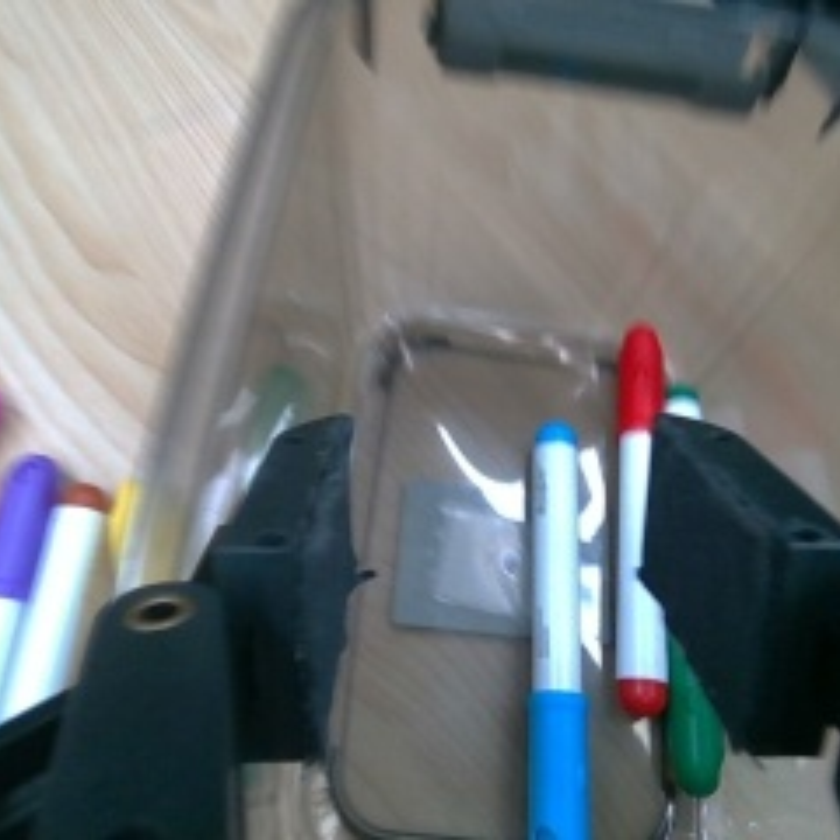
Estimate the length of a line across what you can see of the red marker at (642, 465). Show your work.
Actual span ≈ 13.5 cm
Edge pixels: (642, 323), (642, 715)
Apparent span = 715 − 323 = 392 px
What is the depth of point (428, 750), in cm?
22.7
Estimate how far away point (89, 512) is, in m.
0.238
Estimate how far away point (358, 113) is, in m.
0.207
